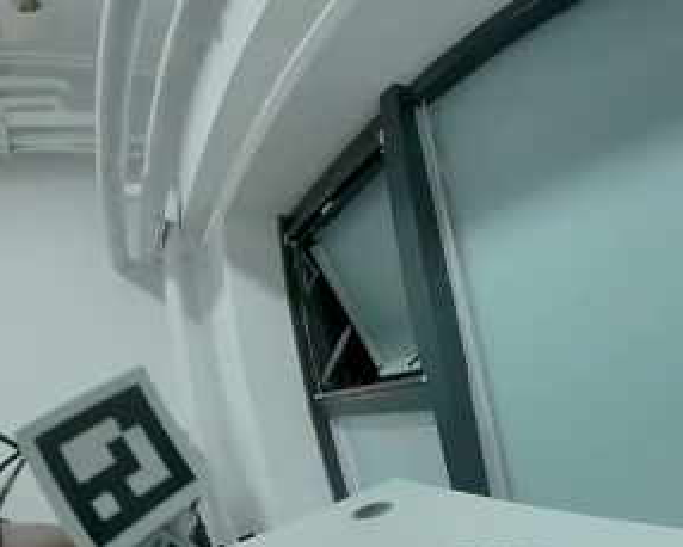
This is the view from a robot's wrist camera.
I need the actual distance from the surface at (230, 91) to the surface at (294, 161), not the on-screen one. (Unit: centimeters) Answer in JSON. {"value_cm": 29}
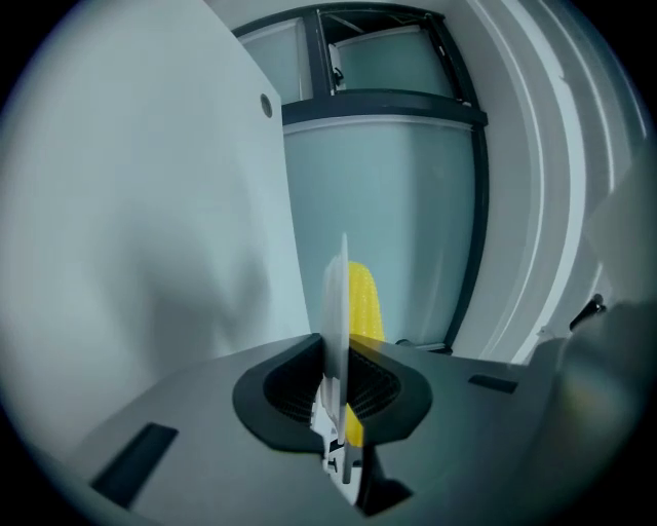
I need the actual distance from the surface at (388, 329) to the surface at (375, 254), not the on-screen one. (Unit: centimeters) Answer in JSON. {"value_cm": 59}
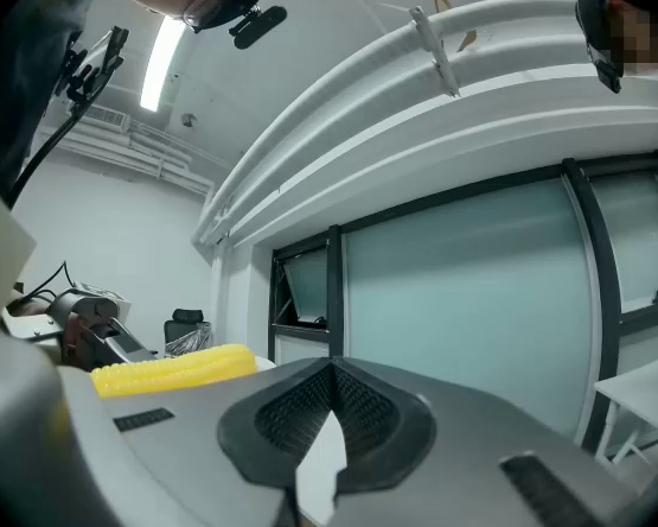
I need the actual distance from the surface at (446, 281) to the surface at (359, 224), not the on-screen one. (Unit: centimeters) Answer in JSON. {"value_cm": 68}
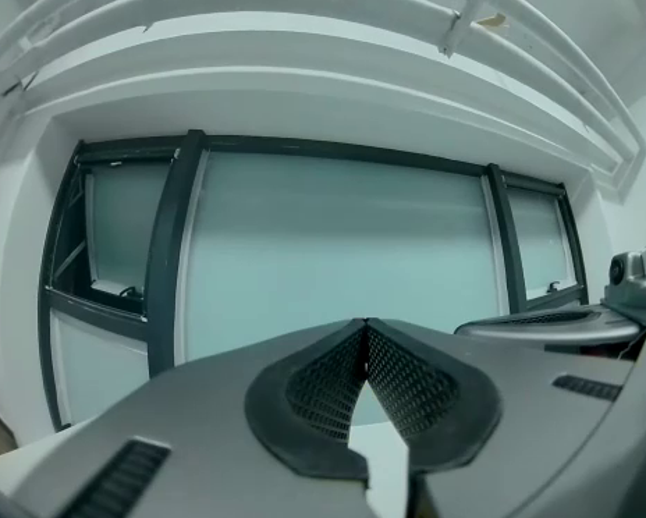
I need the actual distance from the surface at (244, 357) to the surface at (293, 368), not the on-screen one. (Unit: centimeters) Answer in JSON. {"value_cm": 2}
